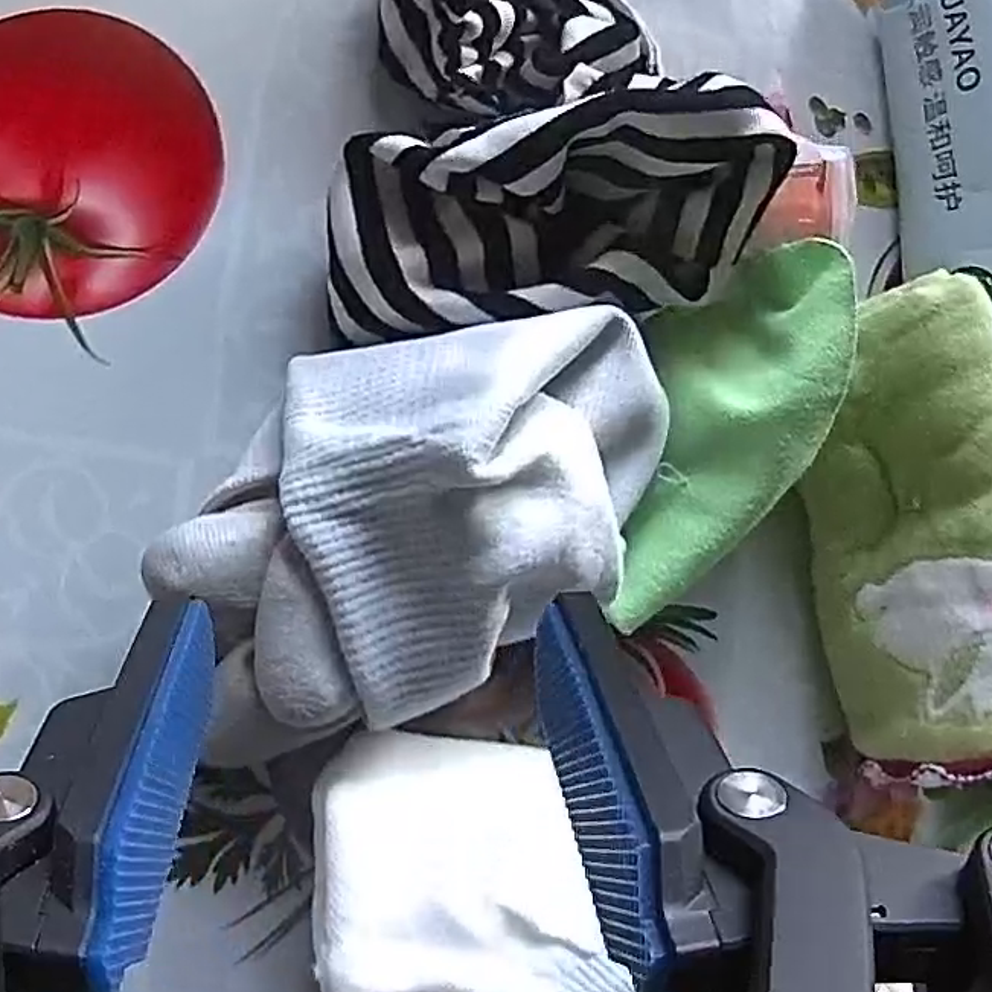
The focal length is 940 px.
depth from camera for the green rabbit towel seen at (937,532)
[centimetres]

It's 17.5 cm away.

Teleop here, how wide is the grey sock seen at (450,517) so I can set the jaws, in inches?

Best guess: 3.2 in.

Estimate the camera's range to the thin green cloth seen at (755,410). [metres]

0.164 m, roughly.

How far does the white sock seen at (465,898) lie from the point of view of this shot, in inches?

Its depth is about 5.6 in.

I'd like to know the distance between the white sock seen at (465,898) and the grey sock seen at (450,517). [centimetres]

About 6.8 cm.

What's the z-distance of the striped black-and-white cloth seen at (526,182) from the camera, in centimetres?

The camera is 16.0 cm from the striped black-and-white cloth seen at (526,182).

